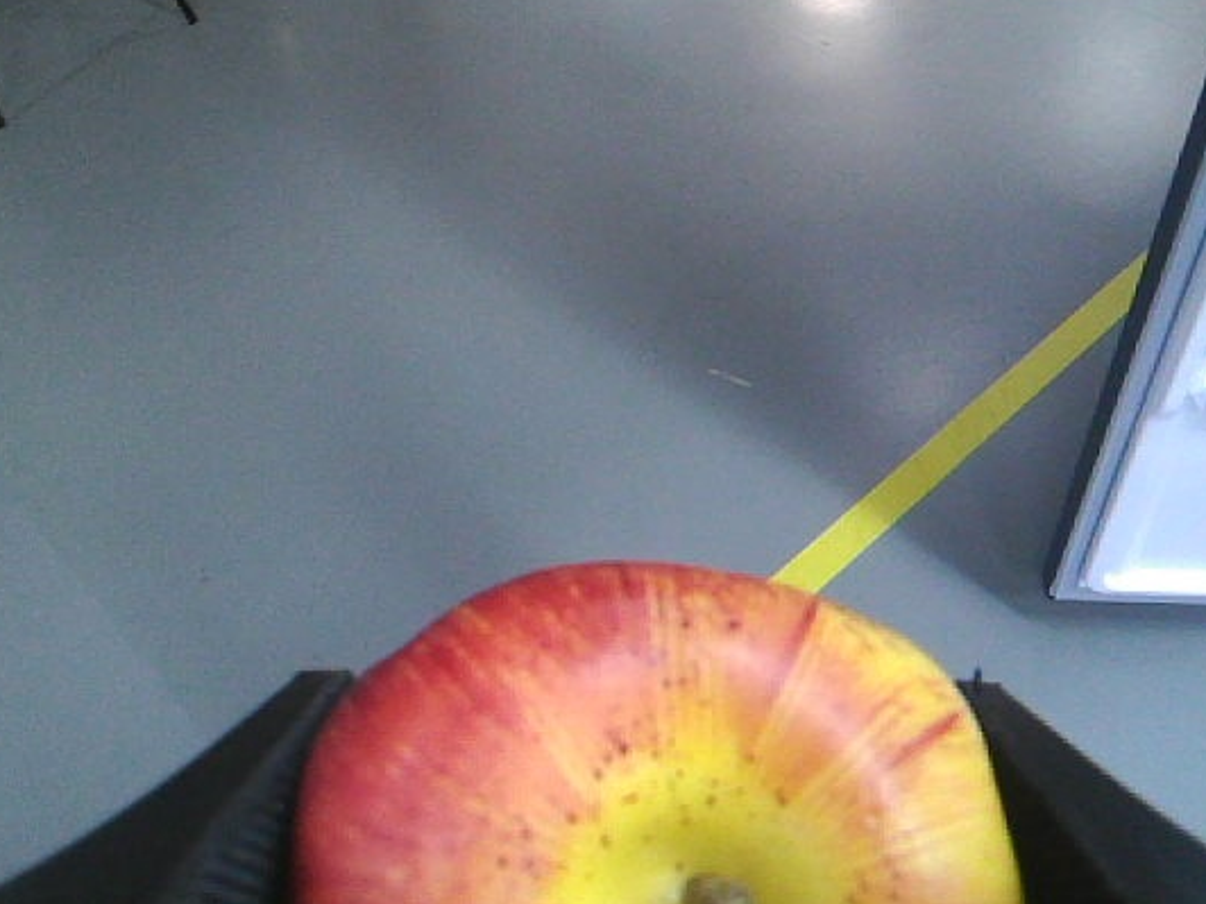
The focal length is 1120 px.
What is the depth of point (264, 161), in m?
2.040
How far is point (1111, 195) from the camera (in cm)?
179.1
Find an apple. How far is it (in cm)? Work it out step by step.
Pixel: (658, 812)
Opposite edges: (300, 809), (1000, 809)
Size in pixels = 1000 - 300 = 700 px
True size ≈ 6.0 cm
Distance from the camera = focal length × true size / size in pixels = 1120 × 6.0 / 700 = 9.6 cm
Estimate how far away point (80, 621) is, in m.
1.390
